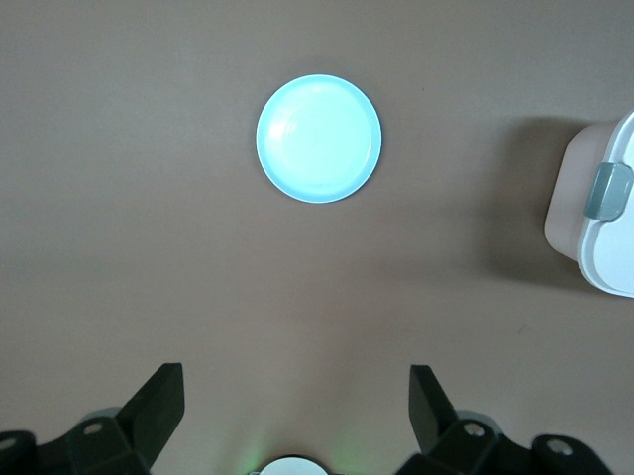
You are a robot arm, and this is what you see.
Which of the point at 15,328 and the point at 419,105 is at the greater distance from the camera? Use a full sentence. -> Of the two, the point at 15,328 and the point at 419,105, the farther is the point at 15,328.
Estimate, in the real 3D scene, the distance from the point at 296,138 to the point at 501,32. Use a full sentence. -> The point at 296,138 and the point at 501,32 are 32.9 cm apart.
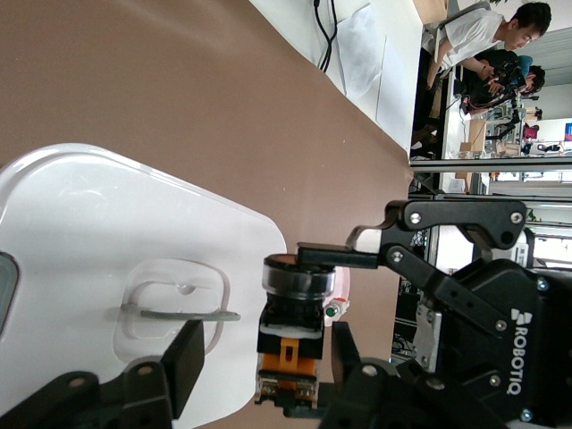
Which of the point at 194,382 and the point at 131,349 is at the greater distance from the camera? Use a full sentence. -> Of the two, the point at 194,382 and the point at 131,349, the farther is the point at 131,349.
Estimate, in the real 3D scene, the distance from the point at 127,351 to the point at 129,94. Use a full sentence. -> The point at 127,351 and the point at 129,94 are 30.3 cm apart.
